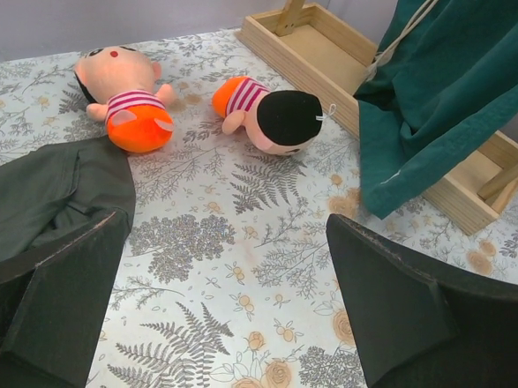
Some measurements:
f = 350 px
<question>Would it be wrong to say the green cloth seen at column 444, row 93 is in the left half of the picture?</question>
<answer>yes</answer>
<question>If the left half of the photo were blacked out, could you still see the green cloth seen at column 444, row 93?</question>
<answer>yes</answer>
